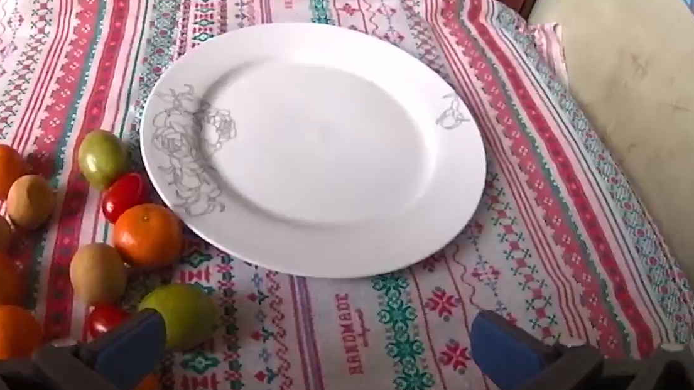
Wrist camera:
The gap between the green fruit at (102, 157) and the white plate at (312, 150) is 1.0 centimetres.
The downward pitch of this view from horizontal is 51 deg.
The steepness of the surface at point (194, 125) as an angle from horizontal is 24 deg.
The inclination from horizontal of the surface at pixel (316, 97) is 1 deg.
